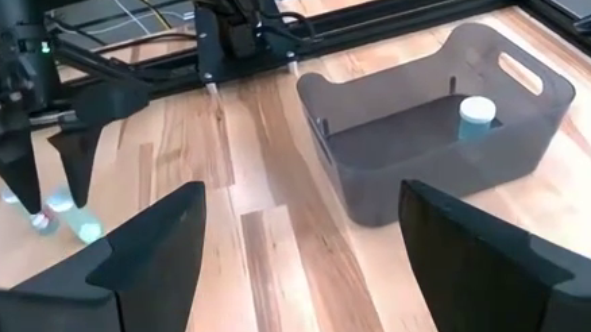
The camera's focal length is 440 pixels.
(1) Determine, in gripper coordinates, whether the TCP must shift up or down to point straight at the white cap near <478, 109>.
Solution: down
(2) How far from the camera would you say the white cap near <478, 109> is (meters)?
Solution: 0.353 m
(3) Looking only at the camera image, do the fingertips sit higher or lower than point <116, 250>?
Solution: higher
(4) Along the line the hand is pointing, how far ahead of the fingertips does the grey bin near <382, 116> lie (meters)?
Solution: 0.335 m
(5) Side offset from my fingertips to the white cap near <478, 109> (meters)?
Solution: 0.159 m right
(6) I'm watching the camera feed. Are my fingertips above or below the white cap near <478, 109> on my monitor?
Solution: below
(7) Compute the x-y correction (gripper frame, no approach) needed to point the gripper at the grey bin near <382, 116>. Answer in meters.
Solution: 0.108 m right / 0.099 m down
